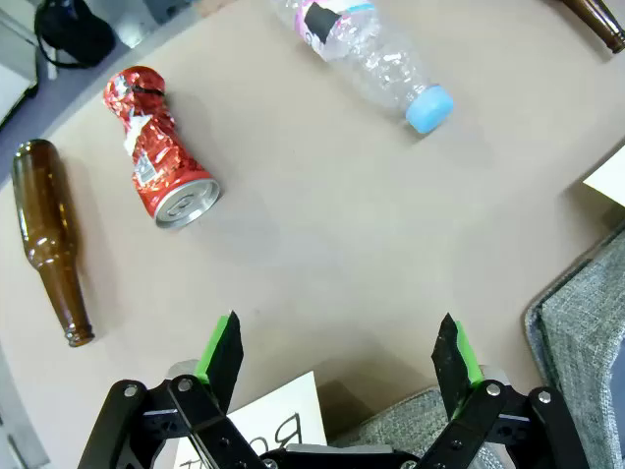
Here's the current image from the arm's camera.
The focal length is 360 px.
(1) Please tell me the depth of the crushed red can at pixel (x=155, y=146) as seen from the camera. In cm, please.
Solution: 22.1 cm
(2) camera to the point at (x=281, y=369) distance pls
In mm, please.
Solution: 238 mm
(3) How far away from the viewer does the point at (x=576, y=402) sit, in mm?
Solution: 150 mm
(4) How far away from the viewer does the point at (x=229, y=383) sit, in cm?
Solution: 11.8 cm
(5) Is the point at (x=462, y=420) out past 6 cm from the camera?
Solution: Yes
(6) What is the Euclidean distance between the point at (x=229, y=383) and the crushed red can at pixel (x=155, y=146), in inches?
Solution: 6.7 in
